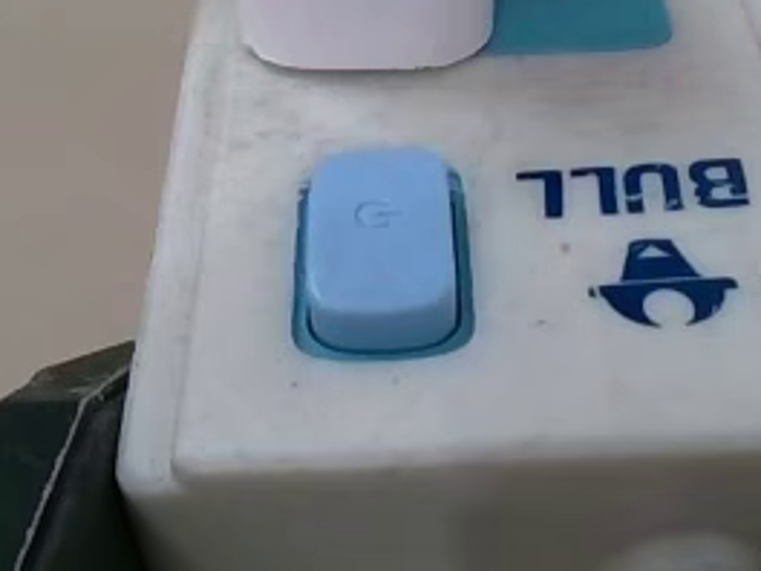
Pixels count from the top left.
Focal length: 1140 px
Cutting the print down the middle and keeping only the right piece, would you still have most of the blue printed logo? yes
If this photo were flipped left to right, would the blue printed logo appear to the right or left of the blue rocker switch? left
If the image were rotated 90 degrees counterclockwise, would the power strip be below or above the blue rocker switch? above
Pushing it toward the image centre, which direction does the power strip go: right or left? left
